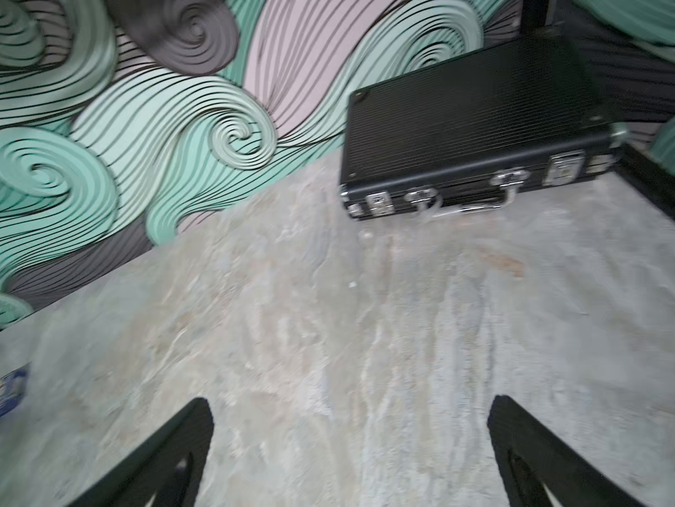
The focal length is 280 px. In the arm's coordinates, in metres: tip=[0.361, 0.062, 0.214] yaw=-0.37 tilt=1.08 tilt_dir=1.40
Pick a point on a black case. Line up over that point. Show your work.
Black case: at (503, 110)
Spot straight below the gripper: (418, 439)
Gap right in the picture ≈ 0.145 m
Gap up in the picture ≈ 0.301 m
Picture right, in the arm's axes = (cos(yaw), sin(yaw)) = (cos(-0.37), sin(-0.37)) = (0.932, -0.362)
Picture up, in the arm's axes = (-sin(yaw), cos(yaw)) = (0.362, 0.932)
Move = gap right × picture right + gap up × picture up = 0.145 × (0.932, -0.362) + 0.301 × (0.362, 0.932) = (0.244, 0.228) m
New position = tip + move = (0.361, 0.062) + (0.244, 0.228) = (0.605, 0.290) m
Length of the move = √(0.244² + 0.228²) = 0.334 m
Lined up before the move (within 0.02 m)? 0.334 ≥ 0.02, so no
